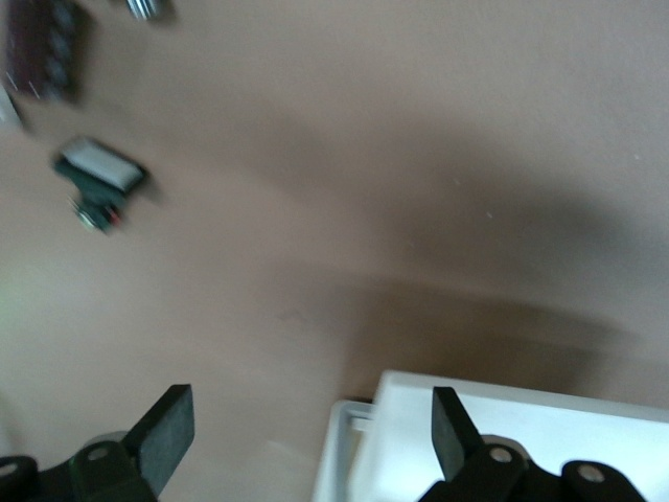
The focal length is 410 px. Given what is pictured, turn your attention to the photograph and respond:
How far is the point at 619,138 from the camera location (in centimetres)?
25.5

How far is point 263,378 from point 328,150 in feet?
0.794

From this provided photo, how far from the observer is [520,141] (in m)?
0.262

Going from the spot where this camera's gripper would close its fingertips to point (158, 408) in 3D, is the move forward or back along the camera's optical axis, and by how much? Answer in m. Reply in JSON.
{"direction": "back", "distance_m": 0.035}

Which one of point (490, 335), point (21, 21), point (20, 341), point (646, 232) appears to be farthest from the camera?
point (20, 341)

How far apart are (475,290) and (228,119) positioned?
0.740 feet

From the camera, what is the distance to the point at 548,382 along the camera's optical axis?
14.69 inches

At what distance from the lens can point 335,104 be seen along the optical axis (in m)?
0.260

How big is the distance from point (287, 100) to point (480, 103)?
0.399 feet

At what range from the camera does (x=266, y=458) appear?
18.89 inches

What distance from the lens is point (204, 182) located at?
29.6cm

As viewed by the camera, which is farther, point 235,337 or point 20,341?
point 20,341

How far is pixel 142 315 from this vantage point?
14.69 inches

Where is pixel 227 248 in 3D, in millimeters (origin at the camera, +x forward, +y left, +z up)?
(326, 89, 6)

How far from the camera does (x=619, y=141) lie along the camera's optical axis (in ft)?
0.841

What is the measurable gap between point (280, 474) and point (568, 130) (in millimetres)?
475

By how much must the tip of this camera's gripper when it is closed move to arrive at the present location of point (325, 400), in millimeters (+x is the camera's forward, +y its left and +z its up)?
(249, 2, -85)

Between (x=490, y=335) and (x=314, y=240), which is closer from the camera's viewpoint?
(x=314, y=240)

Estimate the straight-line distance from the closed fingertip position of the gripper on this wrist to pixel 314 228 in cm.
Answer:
16.7

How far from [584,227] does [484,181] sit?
3.28 inches

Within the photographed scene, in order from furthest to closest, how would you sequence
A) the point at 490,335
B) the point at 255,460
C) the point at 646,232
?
the point at 255,460 → the point at 490,335 → the point at 646,232

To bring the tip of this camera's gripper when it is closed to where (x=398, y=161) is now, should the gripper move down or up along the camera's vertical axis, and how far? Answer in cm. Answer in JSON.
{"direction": "up", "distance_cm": 12.6}

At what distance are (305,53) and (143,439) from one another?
222 millimetres

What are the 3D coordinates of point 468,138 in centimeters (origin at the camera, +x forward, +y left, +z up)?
(26.4, -8.5, 7.6)

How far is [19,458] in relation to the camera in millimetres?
101

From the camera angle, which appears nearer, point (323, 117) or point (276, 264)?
point (323, 117)

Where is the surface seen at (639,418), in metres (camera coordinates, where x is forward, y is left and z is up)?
(0.237, -0.177, -0.096)
